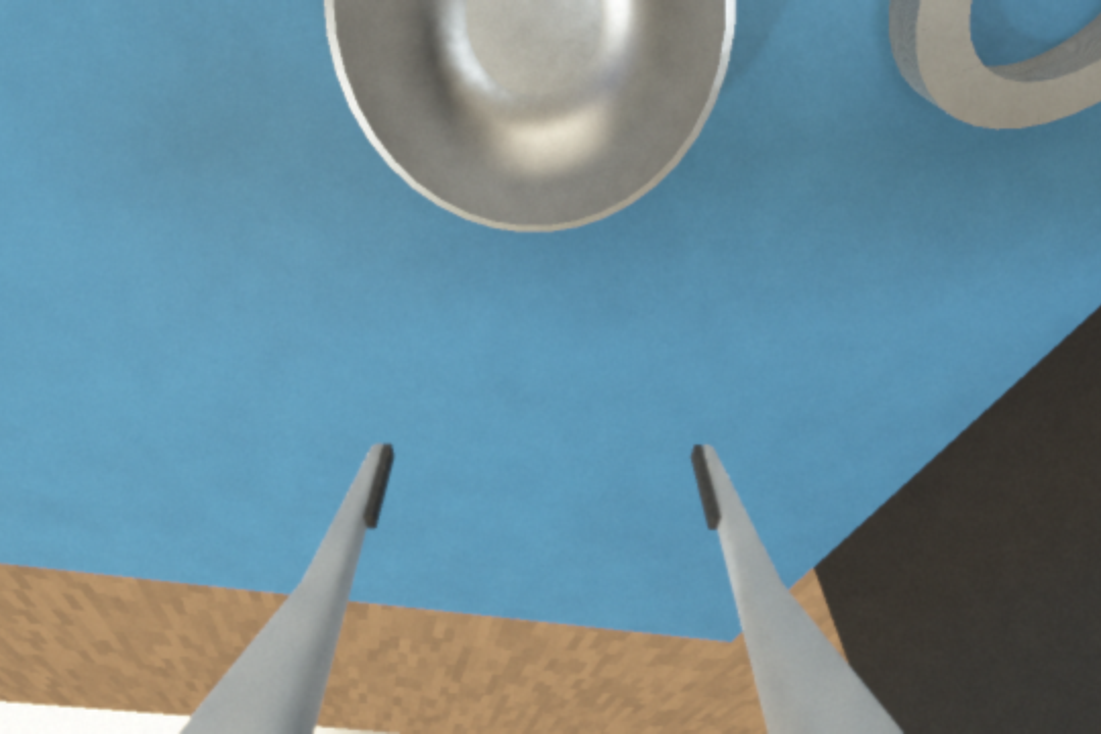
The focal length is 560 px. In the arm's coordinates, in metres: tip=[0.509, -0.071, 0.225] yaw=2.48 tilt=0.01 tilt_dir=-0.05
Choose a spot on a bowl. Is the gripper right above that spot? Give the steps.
Bowl: pixel (531, 98)
Spot straight below the gripper: (548, 136)
Gap right in the image ≈ -0.008 m
Gap up in the image ≈ 0.014 m
Image right, in the arm's axes = (cos(yaw), sin(yaw)) = (cos(2.48), sin(2.48)) = (-0.789, 0.614)
Image up, in the arm's axes = (-sin(yaw), cos(yaw)) = (-0.614, -0.789)
Move = gap right × image right + gap up × image up = -0.008 × (-0.789, 0.614) + 0.014 × (-0.614, -0.789) = (-0.002, -0.016) m
New position = tip + move = (0.509, -0.071) + (-0.002, -0.016) = (0.507, -0.087) m
Length of the move = √((-0.002)² + (-0.016)²) = 0.016 m
Lined up (within 0.02 m)? 0.016 < 0.02, so yes
